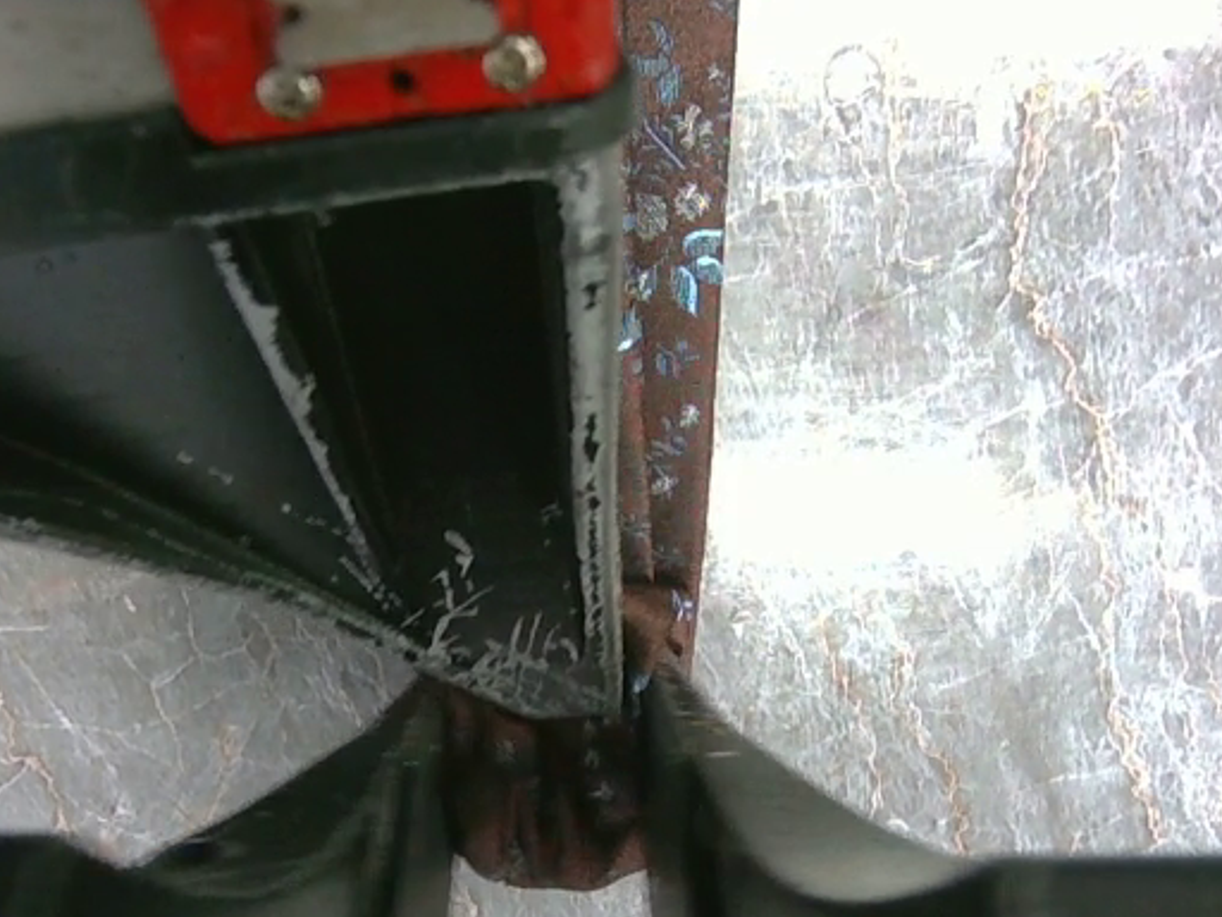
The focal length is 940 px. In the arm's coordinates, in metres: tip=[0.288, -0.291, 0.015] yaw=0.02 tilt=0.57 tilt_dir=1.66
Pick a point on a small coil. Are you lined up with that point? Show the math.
Small coil: at (547, 815)
Where the gripper would land: (549, 672)
Gap right in the picture ≈ 0.001 m
Gap up in the picture ≈ -0.014 m
Picture right, in the arm's axes = (cos(yaw), sin(yaw)) = (cos(0.02), sin(0.02)) = (1.000, 0.020)
Picture up, in the arm's axes = (-sin(yaw), cos(yaw)) = (-0.020, 1.000)
Move = gap right × picture right + gap up × picture up = 0.001 × (1.000, 0.020) + (-0.014) × (-0.020, 1.000) = (0.001, -0.014) m
New position = tip + move = (0.288, -0.291) + (0.001, -0.014) = (0.289, -0.305) m
Distance to move = √(0.001² + (-0.014)²) = 0.014 m
Lined up (within 0.02 m)? 0.014 < 0.02, so yes
